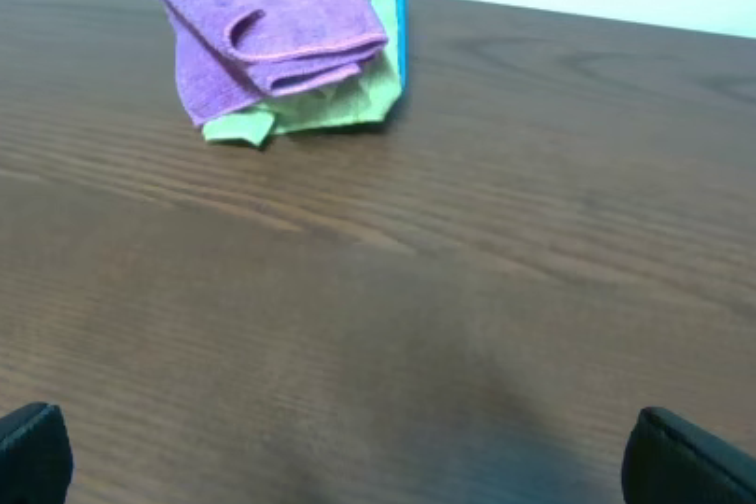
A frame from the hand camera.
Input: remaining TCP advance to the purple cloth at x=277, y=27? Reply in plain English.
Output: 0.279 m from the fingertips.
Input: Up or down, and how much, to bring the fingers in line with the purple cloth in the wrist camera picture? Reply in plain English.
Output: 0.022 m up.
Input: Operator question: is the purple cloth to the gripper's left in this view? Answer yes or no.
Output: yes
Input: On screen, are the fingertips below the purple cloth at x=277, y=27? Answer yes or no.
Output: Yes.
